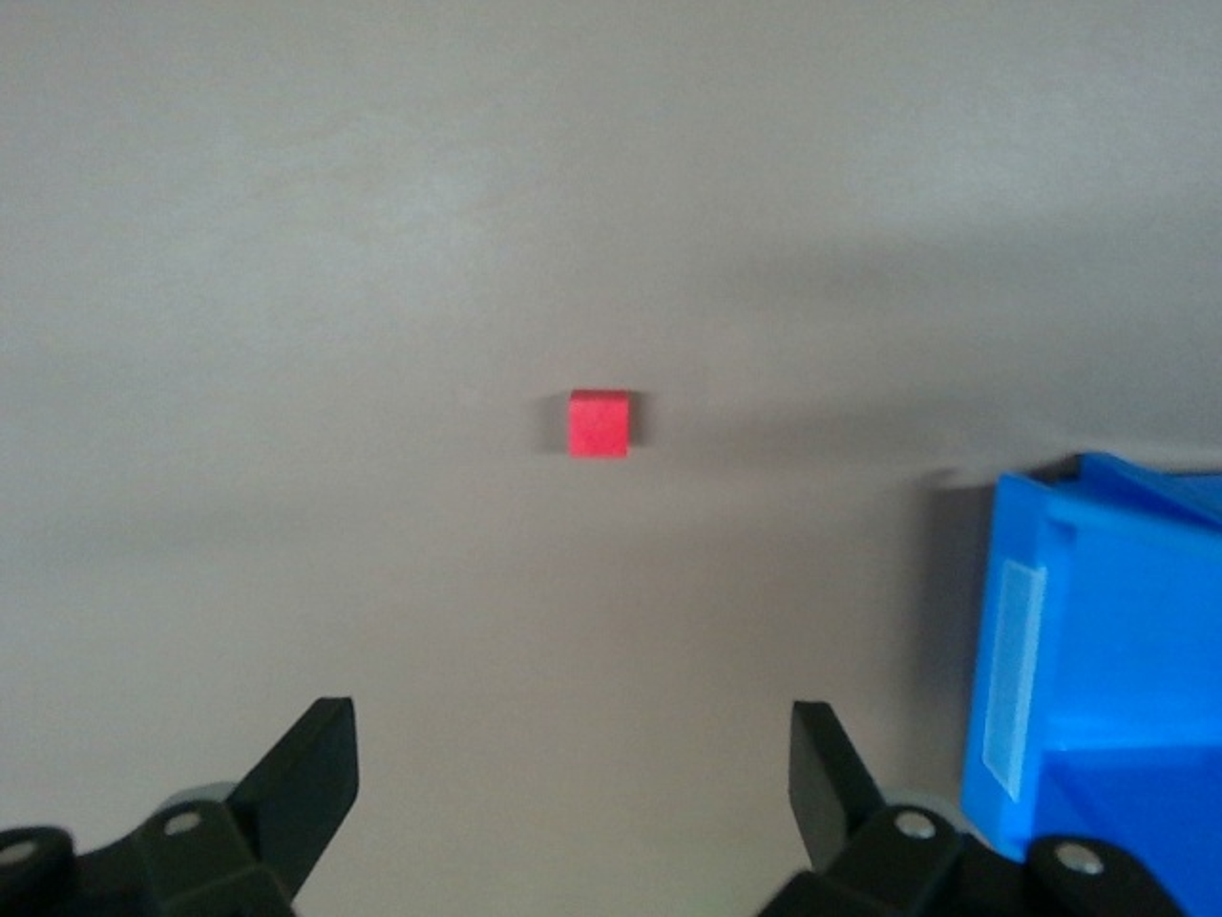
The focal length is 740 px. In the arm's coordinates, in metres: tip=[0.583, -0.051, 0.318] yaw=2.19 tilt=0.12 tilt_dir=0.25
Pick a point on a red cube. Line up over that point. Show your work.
Red cube: at (600, 423)
Spot straight below the gripper: (621, 467)
Offset right in the picture ≈ -0.011 m
Offset up in the picture ≈ 0.033 m
Picture right, in the arm's axes = (cos(yaw), sin(yaw)) = (cos(2.19), sin(2.19)) = (-0.580, 0.814)
Picture up, in the arm's axes = (-sin(yaw), cos(yaw)) = (-0.814, -0.580)
Move = offset right × picture right + offset up × picture up = -0.011 × (-0.580, 0.814) + 0.033 × (-0.814, -0.580) = (-0.020, -0.028) m
Goal = tip + move = (0.583, -0.051) + (-0.020, -0.028) = (0.563, -0.079) m
Distance to move = √((-0.020)² + (-0.028)²) = 0.034 m
Lined up already (within 0.02 m)? 0.034 ≥ 0.02, so no
